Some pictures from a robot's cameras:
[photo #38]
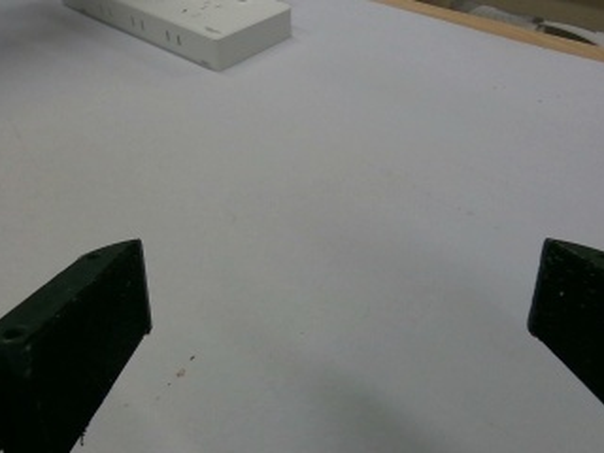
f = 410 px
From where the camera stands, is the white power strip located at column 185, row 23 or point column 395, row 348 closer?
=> point column 395, row 348
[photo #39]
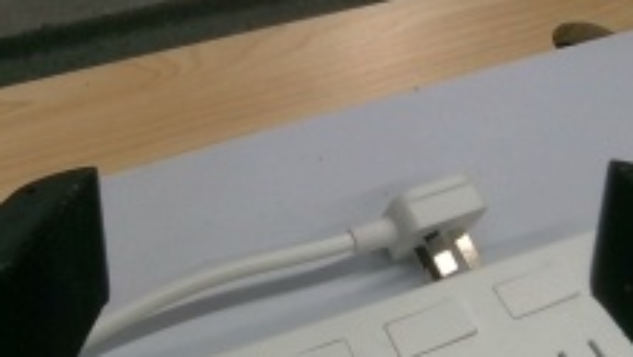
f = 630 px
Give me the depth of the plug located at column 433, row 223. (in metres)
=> 0.236
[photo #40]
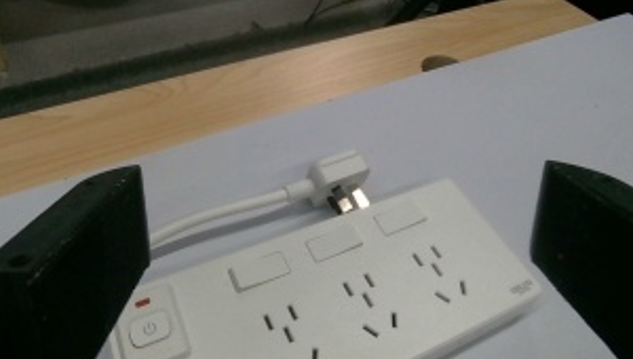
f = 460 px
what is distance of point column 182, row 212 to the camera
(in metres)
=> 0.283
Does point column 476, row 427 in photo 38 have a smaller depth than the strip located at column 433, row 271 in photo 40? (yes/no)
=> yes
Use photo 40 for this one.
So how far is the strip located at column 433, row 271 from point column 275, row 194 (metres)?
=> 0.099
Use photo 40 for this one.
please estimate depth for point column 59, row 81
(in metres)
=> 1.265
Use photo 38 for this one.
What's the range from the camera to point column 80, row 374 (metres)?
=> 0.068
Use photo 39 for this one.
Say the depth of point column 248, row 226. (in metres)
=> 0.266
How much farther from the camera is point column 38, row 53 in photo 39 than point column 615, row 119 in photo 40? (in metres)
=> 0.867
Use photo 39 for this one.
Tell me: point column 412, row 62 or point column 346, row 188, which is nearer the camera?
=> point column 346, row 188
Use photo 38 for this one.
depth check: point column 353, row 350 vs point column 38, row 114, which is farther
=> point column 38, row 114
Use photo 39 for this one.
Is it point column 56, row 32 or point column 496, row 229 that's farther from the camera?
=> point column 56, row 32
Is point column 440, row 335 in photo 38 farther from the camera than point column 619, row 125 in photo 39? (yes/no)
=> no
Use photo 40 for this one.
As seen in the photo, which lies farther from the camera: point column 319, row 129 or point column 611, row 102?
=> point column 611, row 102
